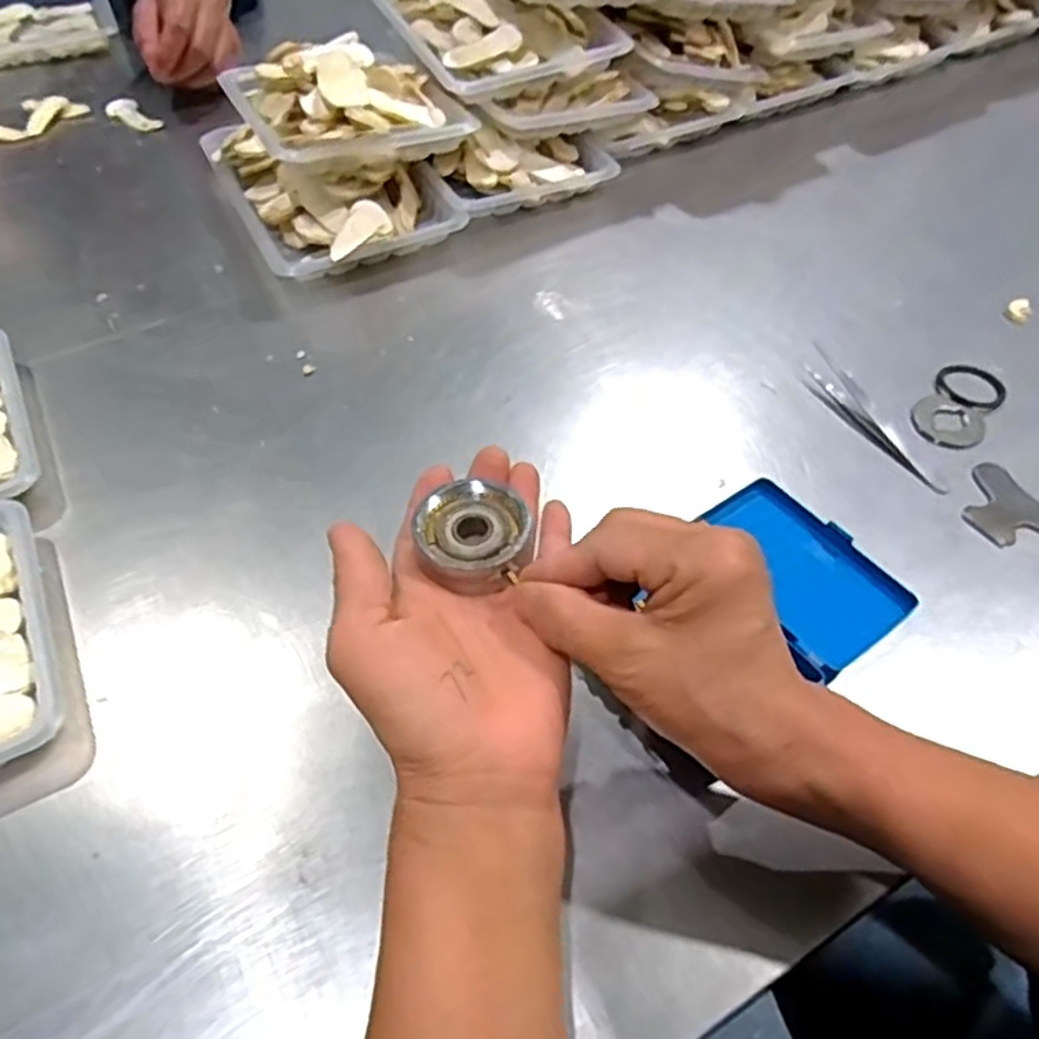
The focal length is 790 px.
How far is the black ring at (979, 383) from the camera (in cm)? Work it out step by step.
Edges: (936, 374), (1005, 400)
Physical size parallel to the image plane ≈ 4.8 cm
Apparent size = √((1005 − 936)² + (400 − 374)²) = 74 px
Depth = focal length × physical size ÷ apparent size = 790 × 4.8 ÷ 74 = 51.2 cm
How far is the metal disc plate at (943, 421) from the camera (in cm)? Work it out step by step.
Edges: (911, 409), (983, 439)
Physical size parallel to the image plane ≈ 4.8 cm
Apparent size = √((983 − 911)² + (439 − 409)²) = 78 px
Depth = focal length × physical size ÷ apparent size = 790 × 4.8 ÷ 78 = 48.6 cm
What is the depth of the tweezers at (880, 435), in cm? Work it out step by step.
Edges: (815, 372), (938, 494)
Physical size parallel to the image plane ≈ 10.8 cm
Apparent size = √((938 − 815)² + (494 − 372)²) = 173 px
Depth = focal length × physical size ÷ apparent size = 790 × 10.8 ÷ 173 = 49.3 cm
